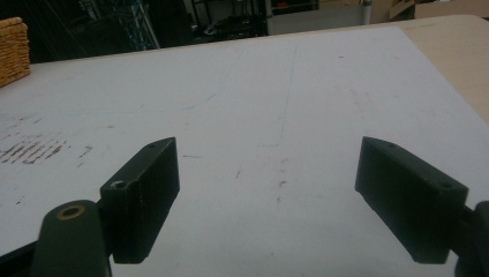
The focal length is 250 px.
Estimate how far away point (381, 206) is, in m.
0.084
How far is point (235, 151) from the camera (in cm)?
17.0
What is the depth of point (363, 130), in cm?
16.4
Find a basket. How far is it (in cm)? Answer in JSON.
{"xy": [14, 47], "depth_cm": 42.3}
